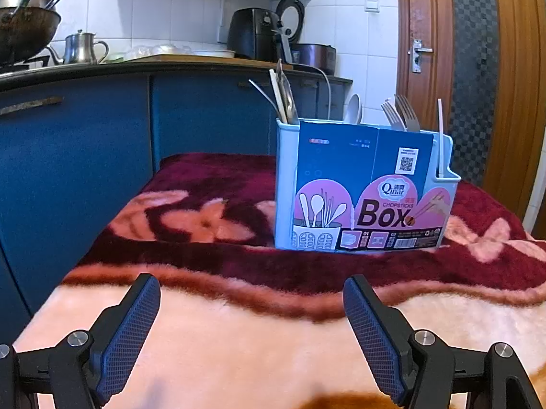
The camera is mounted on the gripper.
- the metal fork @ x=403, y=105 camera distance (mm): 271
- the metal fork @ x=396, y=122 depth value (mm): 264
